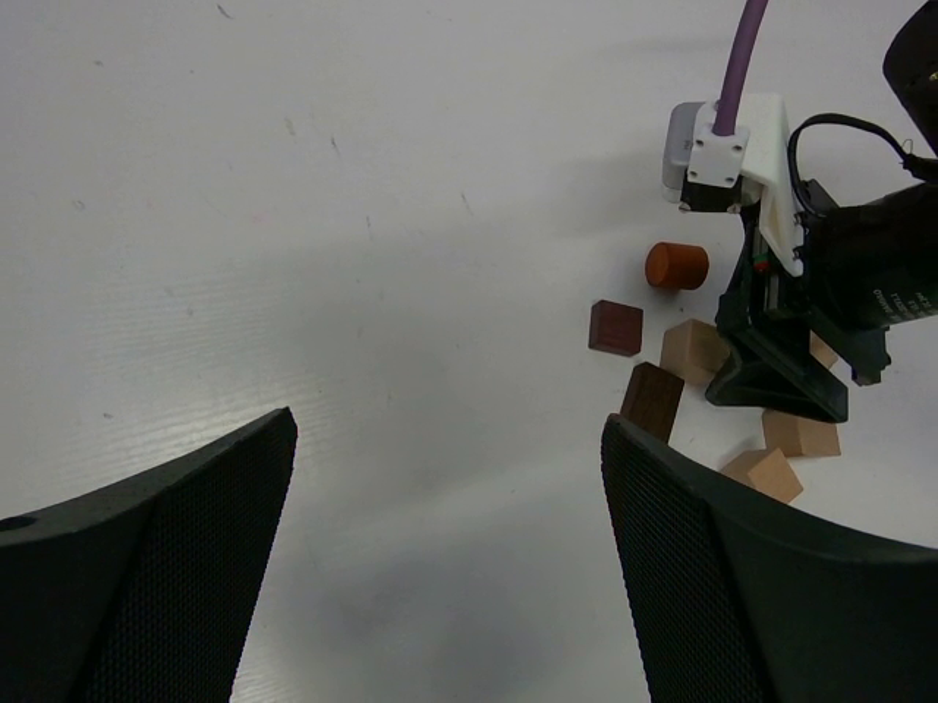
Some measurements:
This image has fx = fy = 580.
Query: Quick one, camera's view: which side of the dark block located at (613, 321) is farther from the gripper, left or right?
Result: Right.
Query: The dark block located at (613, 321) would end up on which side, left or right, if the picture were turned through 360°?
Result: Right.
